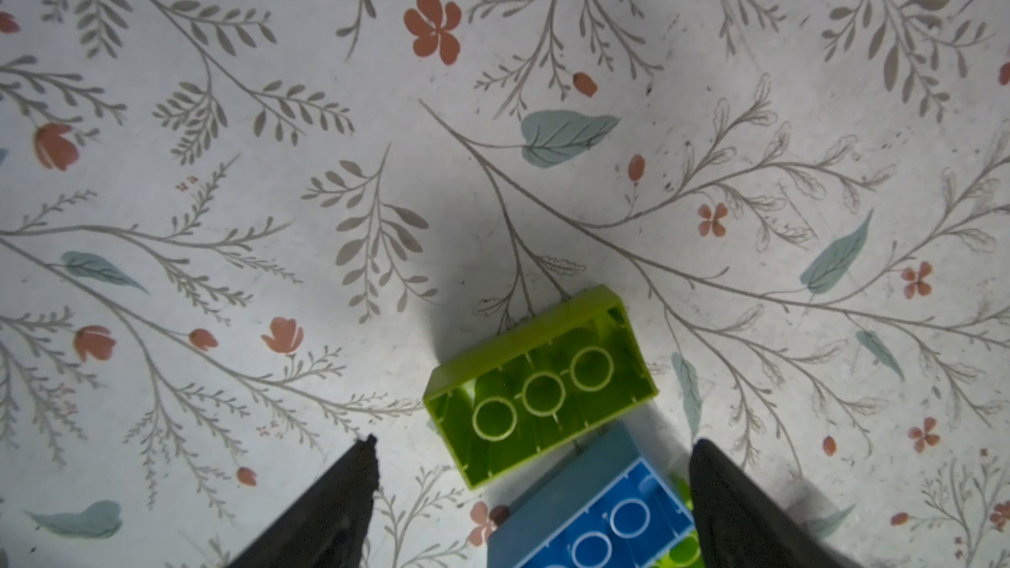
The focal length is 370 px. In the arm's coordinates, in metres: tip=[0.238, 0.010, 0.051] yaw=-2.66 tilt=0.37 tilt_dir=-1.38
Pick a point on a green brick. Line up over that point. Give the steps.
Green brick: at (541, 384)
Where the gripper would land: (523, 418)
Gap right in the image ~ 0.006 m
Gap up in the image ~ 0.008 m
Image right, in the arm's axes = (cos(yaw), sin(yaw)) = (cos(-2.66), sin(-2.66)) = (-0.886, -0.463)
Image up, in the arm's axes = (-sin(yaw), cos(yaw)) = (0.463, -0.886)
Move = gap right * image right + gap up * image up = 0.006 * (-0.886, -0.463) + 0.008 * (0.463, -0.886) = (-0.002, -0.010) m
Goal = tip + move = (0.238, 0.010) + (-0.002, -0.010) = (0.236, 0.000) m
Distance to move = sqrt((-0.002)**2 + (-0.010)**2) = 0.010 m
Already lined up (within 0.02 m)? 0.010 < 0.02, so yes
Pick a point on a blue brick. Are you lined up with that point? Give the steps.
Blue brick: at (597, 522)
Where the gripper would land: (523, 418)
Gap right in the image ~ 0.024 m
Gap up in the image ~ -0.036 m
Image right, in the arm's axes = (cos(yaw), sin(yaw)) = (cos(-2.66), sin(-2.66)) = (-0.886, -0.463)
Image up, in the arm's axes = (-sin(yaw), cos(yaw)) = (0.463, -0.886)
Move = gap right * image right + gap up * image up = 0.024 * (-0.886, -0.463) + (-0.036) * (0.463, -0.886) = (-0.038, 0.021) m
Goal = tip + move = (0.238, 0.010) + (-0.038, 0.021) = (0.200, 0.031) m
Distance to move = sqrt((-0.038)**2 + 0.021**2) = 0.043 m
Lined up (within 0.02 m)? 0.043 >= 0.02, so no
